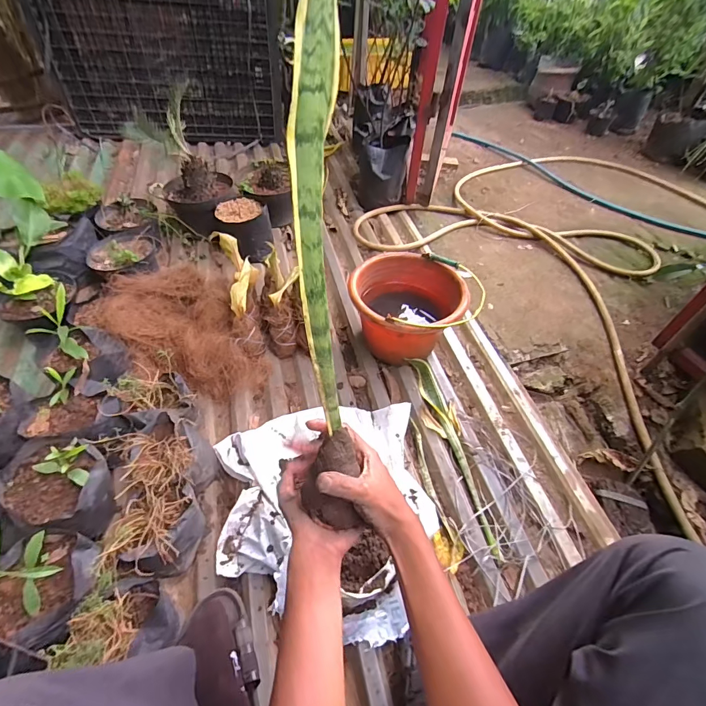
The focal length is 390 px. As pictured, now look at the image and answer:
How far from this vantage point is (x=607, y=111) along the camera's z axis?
7.015 feet

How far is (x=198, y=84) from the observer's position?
161.6 centimetres

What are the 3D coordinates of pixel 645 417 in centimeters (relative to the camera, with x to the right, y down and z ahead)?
(72.1, 16.0, 95.7)

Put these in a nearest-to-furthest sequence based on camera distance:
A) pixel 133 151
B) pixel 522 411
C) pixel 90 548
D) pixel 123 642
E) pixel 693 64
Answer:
pixel 123 642
pixel 90 548
pixel 522 411
pixel 133 151
pixel 693 64

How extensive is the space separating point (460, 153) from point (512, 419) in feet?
5.178

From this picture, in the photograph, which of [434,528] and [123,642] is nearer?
[123,642]

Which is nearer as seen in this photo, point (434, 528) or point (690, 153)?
point (434, 528)

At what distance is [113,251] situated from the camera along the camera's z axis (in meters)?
1.056

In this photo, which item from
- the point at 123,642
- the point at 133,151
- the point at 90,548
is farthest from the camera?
the point at 133,151

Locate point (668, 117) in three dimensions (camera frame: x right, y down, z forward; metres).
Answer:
(1.622, -1.212, 1.996)

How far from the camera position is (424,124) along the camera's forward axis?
4.183 feet

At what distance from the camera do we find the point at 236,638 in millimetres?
592

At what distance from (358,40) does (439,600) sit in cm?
228.4

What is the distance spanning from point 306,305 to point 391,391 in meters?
0.631

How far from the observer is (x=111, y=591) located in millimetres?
574

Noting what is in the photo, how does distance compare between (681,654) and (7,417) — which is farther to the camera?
(7,417)

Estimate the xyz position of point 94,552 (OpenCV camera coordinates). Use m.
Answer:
(-0.399, 0.308, 0.600)

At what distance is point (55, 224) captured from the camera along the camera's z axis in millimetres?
946

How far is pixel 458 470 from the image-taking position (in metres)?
0.831

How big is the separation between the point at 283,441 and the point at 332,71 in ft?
2.232

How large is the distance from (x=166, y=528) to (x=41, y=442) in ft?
0.885

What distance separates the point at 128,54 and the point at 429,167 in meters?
1.307

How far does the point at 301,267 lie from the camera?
1.091 feet
